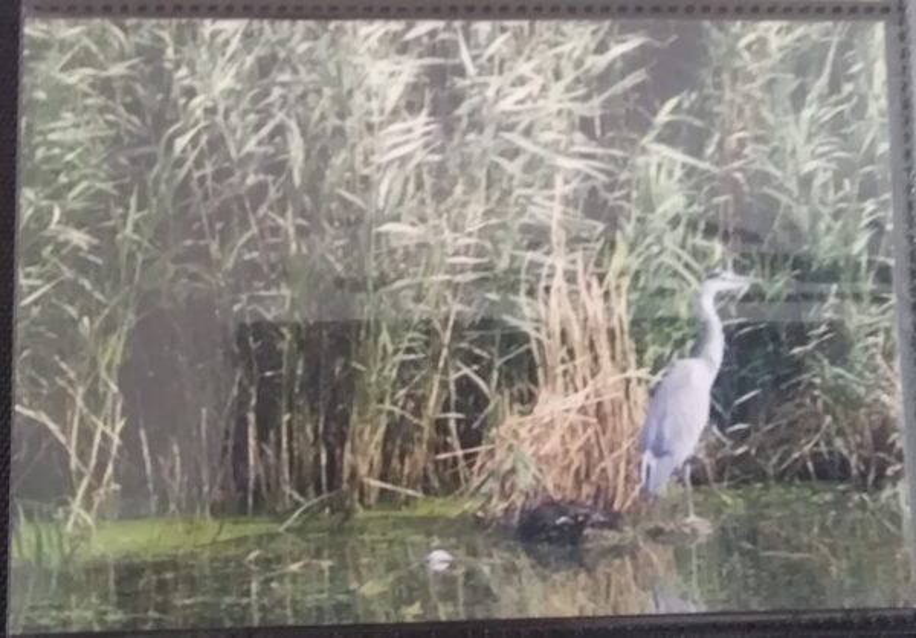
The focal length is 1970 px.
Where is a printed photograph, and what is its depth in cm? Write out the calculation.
Pixel: (455, 324)
Opposite edges: (16, 336), (895, 312)
Span in the image = √((895 − 16)² + (336 − 312)²) = 879 px
Real span ≈ 14.8 cm
Depth = focal length × real span ÷ span in the image = 1970 × 14.8 ÷ 879 = 33.2 cm
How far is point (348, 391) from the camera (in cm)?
32.9
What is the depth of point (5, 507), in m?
0.323
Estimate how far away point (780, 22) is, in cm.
34.2
